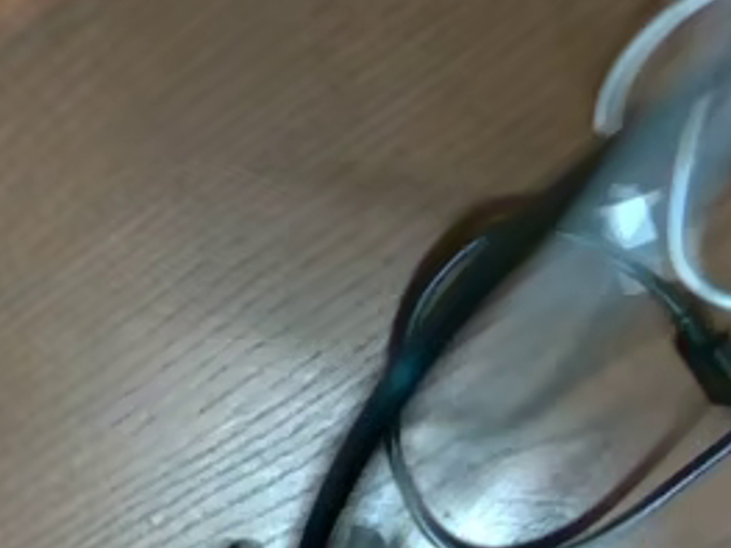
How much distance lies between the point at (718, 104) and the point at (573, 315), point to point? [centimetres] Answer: My estimate is 6.7 cm.
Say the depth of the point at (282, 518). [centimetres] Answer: I'd estimate 25.8 cm.
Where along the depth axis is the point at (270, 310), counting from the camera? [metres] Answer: Around 0.247 m.
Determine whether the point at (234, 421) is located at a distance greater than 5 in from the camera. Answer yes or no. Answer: Yes.
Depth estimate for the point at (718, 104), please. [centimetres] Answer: The point at (718, 104) sits about 24.8 cm away.
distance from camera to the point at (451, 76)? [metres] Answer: The point at (451, 76) sits about 0.240 m away.
